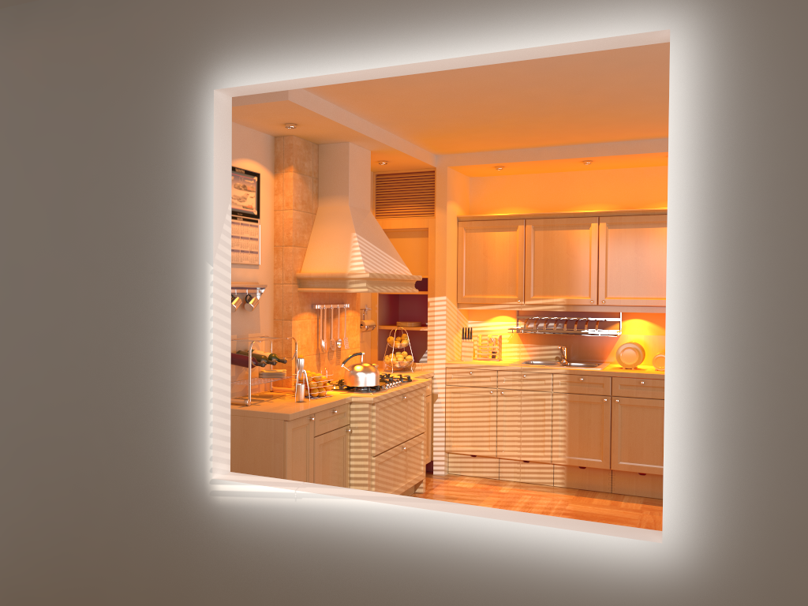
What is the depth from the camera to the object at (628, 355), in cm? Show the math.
Opposite edges: (615, 355), (644, 355)
Physical size across the line of sight: about 22.9 cm
Apparent size = 644 - 615 = 29 px
Focal length: about 700 px
Depth = focal length * physical size / apparent size = 700 * 22.9 / 29 = 552.8 cm
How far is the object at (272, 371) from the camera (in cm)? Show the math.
Opposite edges: (259, 372), (286, 371)
Physical size across the line of sight: about 17.5 cm
Apparent size = sqrt((286 - 259)^2 + (372 - 371)^2) = 27 px
Depth = focal length * physical size / apparent size = 700 * 17.5 / 27 = 453.7 cm
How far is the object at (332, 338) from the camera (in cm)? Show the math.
Opposite edges: (333, 304), (332, 350)
Physical size across the line of sight: about 33.5 cm
Apparent size = sqrt((333 - 332)^2 + (350 - 304)^2) = 46 px
Depth = focal length * physical size / apparent size = 700 * 33.5 / 46 = 509.8 cm
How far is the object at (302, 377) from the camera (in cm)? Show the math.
Opposite edges: (302, 358), (301, 402)
Physical size across the line of sight: about 26.8 cm
Apparent size = sqrt((302 - 301)^2 + (402 - 358)^2) = 44 px
Depth = focal length * physical size / apparent size = 700 * 26.8 / 44 = 426.4 cm
